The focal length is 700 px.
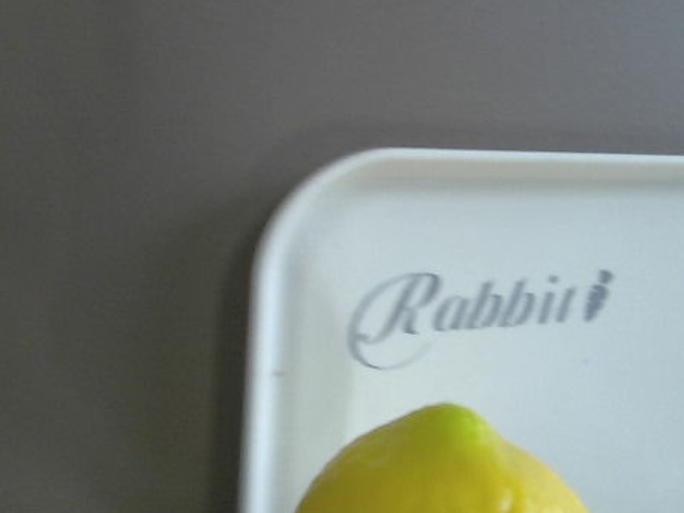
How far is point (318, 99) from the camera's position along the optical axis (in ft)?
0.605

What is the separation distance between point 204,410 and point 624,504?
0.454ft

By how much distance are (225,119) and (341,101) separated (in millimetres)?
31

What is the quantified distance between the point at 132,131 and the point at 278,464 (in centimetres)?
9.3

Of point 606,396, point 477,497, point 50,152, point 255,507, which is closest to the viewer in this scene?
point 477,497

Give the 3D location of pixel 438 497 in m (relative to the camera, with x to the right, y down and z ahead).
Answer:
(0.015, 0.037, 0.108)

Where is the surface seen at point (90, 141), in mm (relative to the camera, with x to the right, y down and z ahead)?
(-59, -27, 167)

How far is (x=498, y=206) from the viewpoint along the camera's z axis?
0.648 ft

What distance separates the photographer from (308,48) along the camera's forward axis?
182 millimetres

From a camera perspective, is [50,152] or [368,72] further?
[368,72]

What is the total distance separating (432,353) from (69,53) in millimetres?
120

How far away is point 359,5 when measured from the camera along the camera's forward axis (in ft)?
0.605

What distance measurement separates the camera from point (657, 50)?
0.212 m

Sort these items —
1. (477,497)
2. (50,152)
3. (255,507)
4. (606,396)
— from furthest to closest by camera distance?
(606,396) → (255,507) → (50,152) → (477,497)

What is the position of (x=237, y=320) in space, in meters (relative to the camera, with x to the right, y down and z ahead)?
(-0.027, 0.016, 0.182)

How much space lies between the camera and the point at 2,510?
17.0 centimetres

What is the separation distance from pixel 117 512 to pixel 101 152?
8.9 centimetres

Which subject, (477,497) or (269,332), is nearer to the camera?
(477,497)

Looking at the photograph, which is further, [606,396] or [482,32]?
[606,396]

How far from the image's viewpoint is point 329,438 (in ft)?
0.622

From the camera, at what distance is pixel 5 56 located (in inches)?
6.22

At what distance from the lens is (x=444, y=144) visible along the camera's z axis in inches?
7.65
